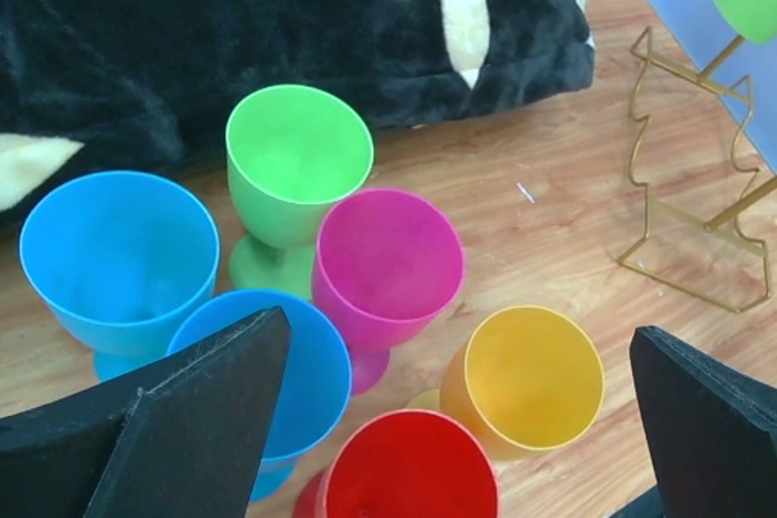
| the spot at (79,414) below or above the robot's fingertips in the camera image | below |
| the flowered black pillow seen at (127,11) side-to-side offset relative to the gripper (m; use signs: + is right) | -0.187 |
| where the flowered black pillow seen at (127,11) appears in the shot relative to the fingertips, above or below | above |
